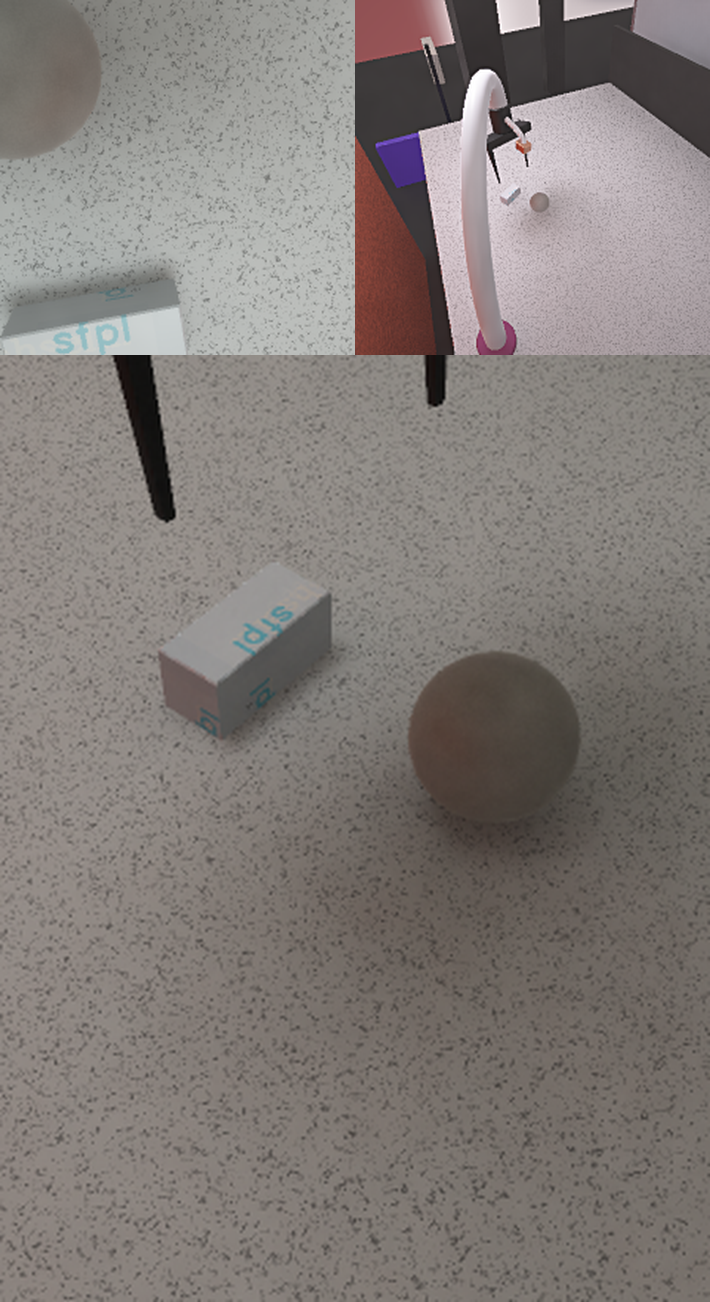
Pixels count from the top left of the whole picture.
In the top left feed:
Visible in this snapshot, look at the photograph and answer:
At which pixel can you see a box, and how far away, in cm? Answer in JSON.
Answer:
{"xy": [95, 344], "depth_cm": 24.1}

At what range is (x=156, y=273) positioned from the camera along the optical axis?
272 millimetres

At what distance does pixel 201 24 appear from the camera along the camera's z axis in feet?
0.839

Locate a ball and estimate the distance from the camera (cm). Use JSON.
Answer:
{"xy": [6, 68], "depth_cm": 19.2}

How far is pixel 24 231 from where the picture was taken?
26.4cm

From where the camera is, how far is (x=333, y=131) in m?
0.268
